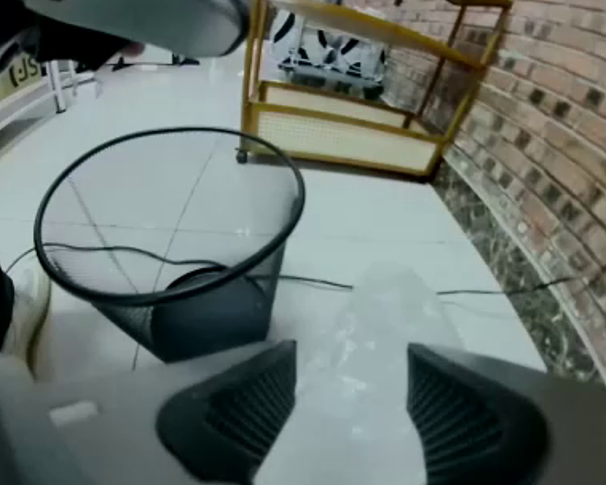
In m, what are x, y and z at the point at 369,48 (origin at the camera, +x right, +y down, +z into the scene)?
(0.339, -1.120, 1.114)

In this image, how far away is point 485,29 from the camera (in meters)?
0.478

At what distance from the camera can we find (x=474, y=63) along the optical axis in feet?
1.558

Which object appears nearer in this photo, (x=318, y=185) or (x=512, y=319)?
(x=512, y=319)

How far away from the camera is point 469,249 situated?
587 millimetres

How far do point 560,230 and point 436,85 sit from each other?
0.755 m

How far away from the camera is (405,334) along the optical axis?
0.402 meters

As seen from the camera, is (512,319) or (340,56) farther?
(340,56)

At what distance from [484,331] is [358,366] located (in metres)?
0.301

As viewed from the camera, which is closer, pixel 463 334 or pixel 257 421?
pixel 257 421

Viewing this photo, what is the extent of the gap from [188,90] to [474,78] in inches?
52.98

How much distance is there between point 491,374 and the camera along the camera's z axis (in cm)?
5.2

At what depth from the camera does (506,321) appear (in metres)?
0.431

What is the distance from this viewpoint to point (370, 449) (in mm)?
273

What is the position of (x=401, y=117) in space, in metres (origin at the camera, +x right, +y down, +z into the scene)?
(0.393, -0.523, 0.867)

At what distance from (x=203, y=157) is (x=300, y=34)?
1271 mm

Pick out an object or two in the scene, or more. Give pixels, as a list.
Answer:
- black wire-mesh wastebasket [181,302]

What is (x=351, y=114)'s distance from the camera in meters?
0.862
